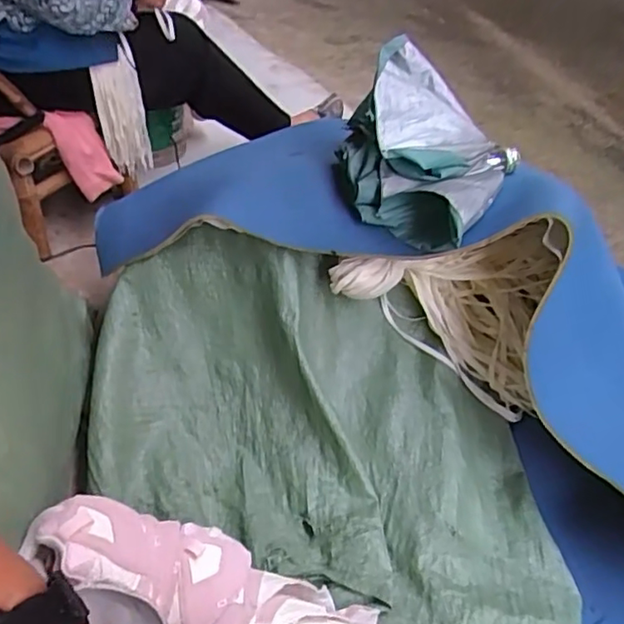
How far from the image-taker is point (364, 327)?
2.972 feet

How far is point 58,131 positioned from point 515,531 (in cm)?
98.0

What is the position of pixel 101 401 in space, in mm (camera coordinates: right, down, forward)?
(-280, 119, 804)

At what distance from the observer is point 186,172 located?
37.58 inches

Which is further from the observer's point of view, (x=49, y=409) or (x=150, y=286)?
(x=150, y=286)

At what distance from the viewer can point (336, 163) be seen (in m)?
0.89

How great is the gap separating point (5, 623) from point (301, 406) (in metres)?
0.65

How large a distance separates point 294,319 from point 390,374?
16.7 cm

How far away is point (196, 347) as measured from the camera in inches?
35.23

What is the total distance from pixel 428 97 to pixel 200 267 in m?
0.40

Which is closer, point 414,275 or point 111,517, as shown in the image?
point 111,517

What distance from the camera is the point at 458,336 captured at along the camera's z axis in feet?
2.89

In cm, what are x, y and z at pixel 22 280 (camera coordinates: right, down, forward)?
(-32.2, -3.5, 67.0)

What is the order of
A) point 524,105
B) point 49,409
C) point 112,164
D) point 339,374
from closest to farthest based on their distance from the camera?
point 49,409, point 339,374, point 112,164, point 524,105

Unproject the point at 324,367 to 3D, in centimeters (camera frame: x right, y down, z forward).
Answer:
(1.9, 8.1, 88.2)

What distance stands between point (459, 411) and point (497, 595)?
24.4 cm

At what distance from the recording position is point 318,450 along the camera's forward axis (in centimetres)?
85.4

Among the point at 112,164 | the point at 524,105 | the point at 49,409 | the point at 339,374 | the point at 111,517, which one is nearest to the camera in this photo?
the point at 111,517

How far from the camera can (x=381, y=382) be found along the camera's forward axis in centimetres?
88.1

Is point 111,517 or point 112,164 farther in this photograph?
point 112,164

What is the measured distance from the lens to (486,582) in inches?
29.96

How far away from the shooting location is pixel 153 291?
896 millimetres

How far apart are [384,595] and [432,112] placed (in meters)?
0.62
